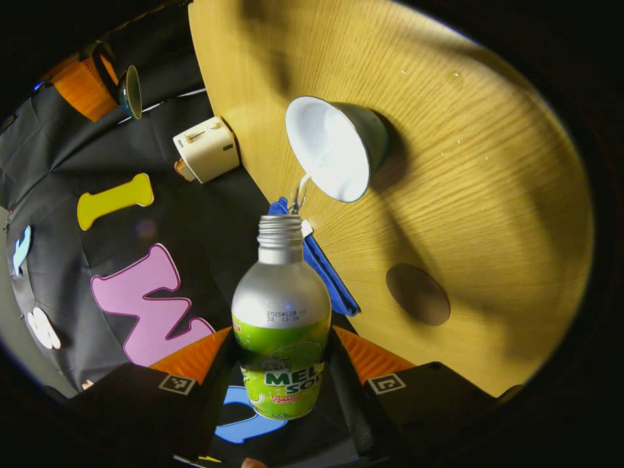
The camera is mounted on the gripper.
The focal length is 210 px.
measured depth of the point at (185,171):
44.7 cm
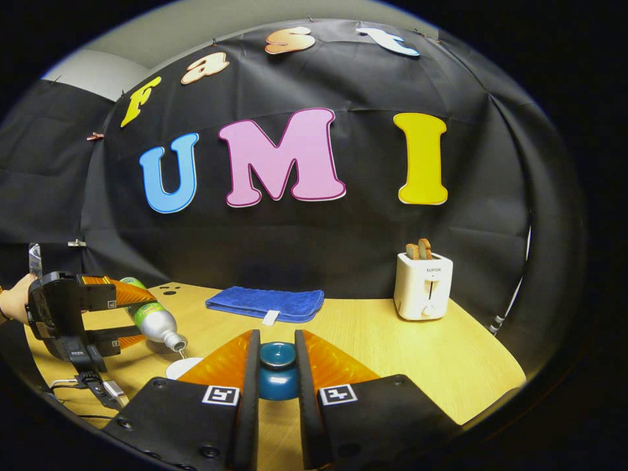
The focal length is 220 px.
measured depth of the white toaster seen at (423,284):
42.0 cm
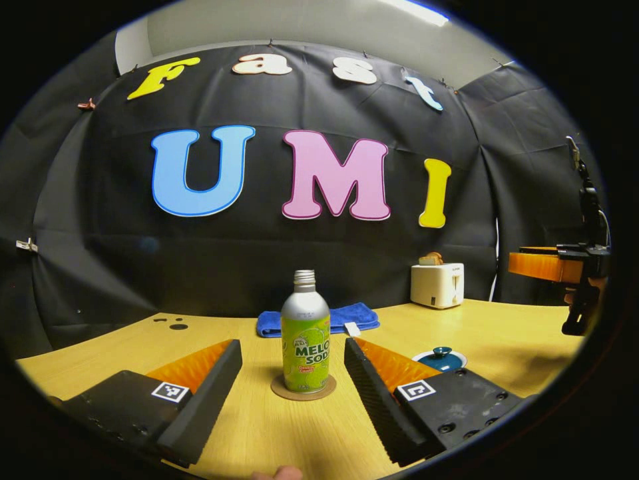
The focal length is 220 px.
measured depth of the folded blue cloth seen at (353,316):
51.5 cm
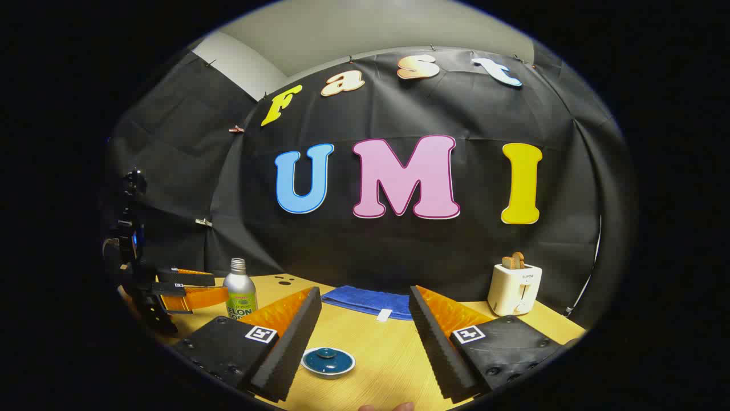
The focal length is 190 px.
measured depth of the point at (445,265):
57.4 cm
